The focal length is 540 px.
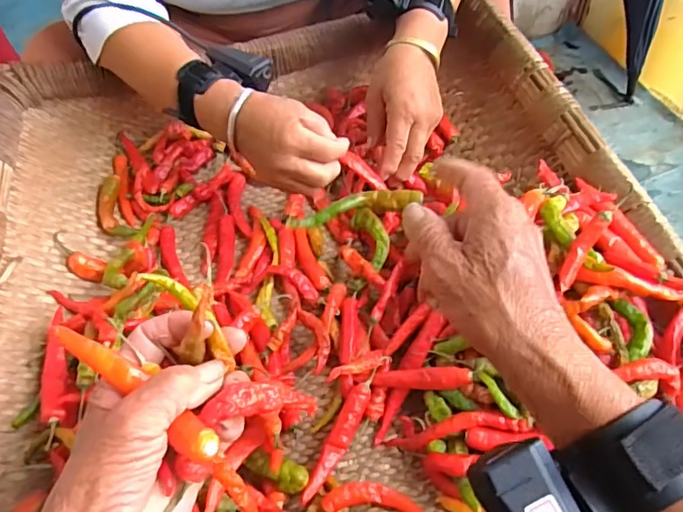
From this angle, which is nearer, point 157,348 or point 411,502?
point 157,348

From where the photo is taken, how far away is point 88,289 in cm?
53.6

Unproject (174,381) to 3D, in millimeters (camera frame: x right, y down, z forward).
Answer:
(-81, 61, 263)

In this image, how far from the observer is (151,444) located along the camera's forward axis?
24.8 centimetres

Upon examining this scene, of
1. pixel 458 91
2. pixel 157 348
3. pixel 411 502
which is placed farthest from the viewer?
pixel 458 91

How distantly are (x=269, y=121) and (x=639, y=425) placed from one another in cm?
36.1

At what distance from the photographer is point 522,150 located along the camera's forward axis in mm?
569

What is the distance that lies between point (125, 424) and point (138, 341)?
0.059 meters

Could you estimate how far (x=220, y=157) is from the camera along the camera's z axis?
0.662 meters

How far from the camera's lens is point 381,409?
1.448 ft

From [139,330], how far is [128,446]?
7.1 cm

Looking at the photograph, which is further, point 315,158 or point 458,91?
point 458,91

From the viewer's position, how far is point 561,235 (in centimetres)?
39.4

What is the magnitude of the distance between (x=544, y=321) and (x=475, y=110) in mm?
427

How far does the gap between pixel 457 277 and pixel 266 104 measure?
285 mm

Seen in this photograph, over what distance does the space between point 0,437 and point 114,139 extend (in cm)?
37.8

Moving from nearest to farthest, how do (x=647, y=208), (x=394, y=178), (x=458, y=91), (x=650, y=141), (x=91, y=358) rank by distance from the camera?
(x=91, y=358) < (x=647, y=208) < (x=394, y=178) < (x=458, y=91) < (x=650, y=141)

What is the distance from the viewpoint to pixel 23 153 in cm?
56.3

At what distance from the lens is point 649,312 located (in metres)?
0.448

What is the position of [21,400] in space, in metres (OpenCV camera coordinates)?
(-0.262, 0.118, 0.440)

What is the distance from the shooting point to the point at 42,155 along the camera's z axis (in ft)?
1.925

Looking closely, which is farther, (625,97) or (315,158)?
(625,97)

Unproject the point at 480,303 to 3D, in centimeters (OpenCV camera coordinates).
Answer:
(6.6, 2.3, 25.6)
